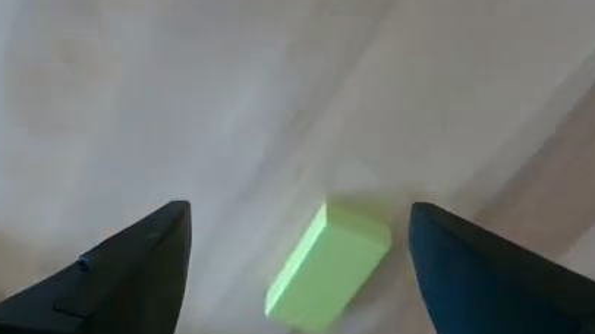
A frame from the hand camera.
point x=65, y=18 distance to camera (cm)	15.2
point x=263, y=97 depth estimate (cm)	16.5
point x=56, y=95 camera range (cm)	16.8
